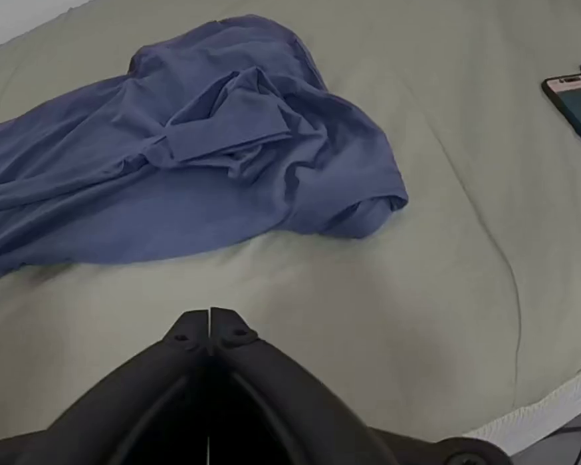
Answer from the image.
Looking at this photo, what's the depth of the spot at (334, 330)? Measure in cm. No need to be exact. Around 24 centimetres.
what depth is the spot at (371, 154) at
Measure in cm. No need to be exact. Looks like 29 centimetres.
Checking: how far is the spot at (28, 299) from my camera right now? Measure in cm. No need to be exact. Somewhere near 28 centimetres.
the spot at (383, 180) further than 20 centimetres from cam yes
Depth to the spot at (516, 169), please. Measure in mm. It's roughly 278 millimetres from the lens.
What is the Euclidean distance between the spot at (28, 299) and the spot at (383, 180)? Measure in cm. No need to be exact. I get 31 centimetres.
